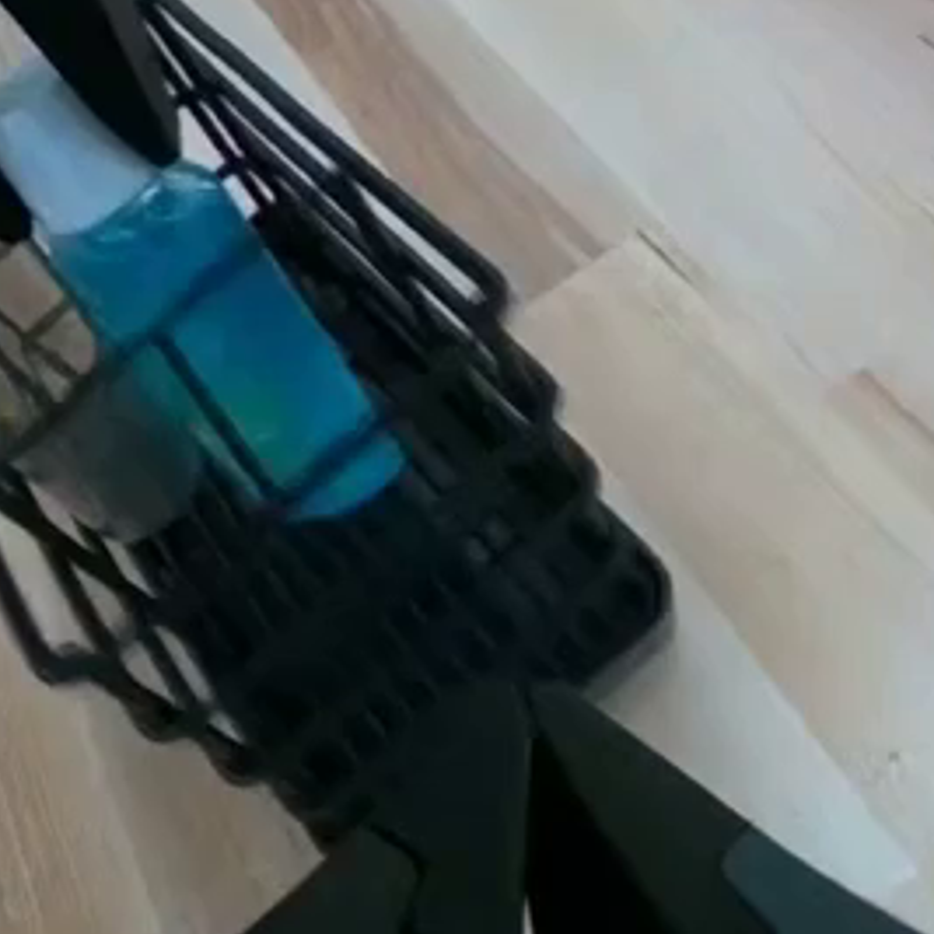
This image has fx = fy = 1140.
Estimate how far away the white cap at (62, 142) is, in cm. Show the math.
Physical span ≈ 1.6 cm
Endpoints: (10, 181), (97, 117)
Span in the image = √((97 − 10)² + (181 − 117)²) = 108 px
Distance = focal length × physical span / span in the image = 1140 × 1.6 / 108 = 16.9 cm
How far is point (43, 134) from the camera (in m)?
0.16
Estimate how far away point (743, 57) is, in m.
0.28
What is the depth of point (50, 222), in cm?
16.8
